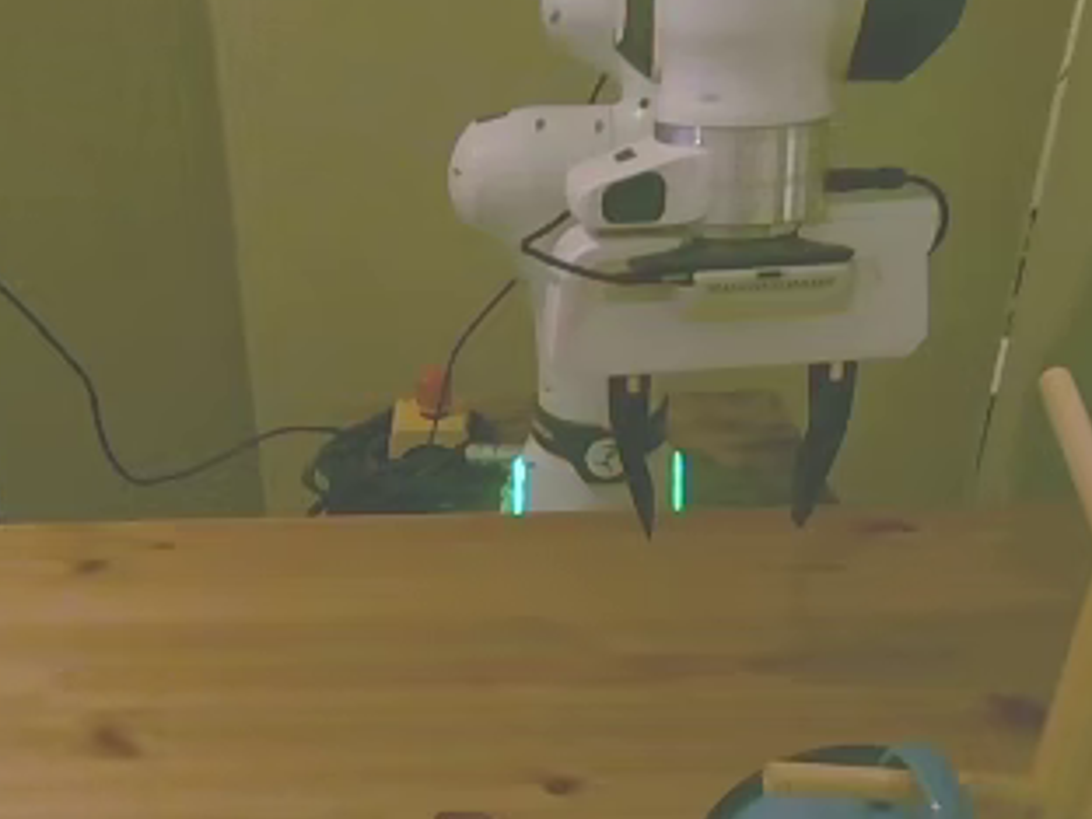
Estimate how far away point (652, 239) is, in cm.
67.8
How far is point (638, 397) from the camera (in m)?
0.733
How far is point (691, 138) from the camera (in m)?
0.654
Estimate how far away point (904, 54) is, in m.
0.708
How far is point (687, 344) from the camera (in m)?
0.713
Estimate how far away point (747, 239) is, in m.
0.676
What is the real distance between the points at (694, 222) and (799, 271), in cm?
7.1
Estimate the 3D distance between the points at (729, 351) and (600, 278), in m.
0.080
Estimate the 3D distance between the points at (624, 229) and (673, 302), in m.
0.052
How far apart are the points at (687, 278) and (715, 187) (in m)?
0.055
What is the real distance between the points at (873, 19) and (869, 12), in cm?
0.4
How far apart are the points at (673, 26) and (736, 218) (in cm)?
9.3
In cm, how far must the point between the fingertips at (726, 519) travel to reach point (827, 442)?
7.0
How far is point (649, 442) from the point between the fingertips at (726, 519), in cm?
7.1
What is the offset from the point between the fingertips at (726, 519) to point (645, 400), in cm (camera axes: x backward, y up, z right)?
4.3, 6.1, -5.3
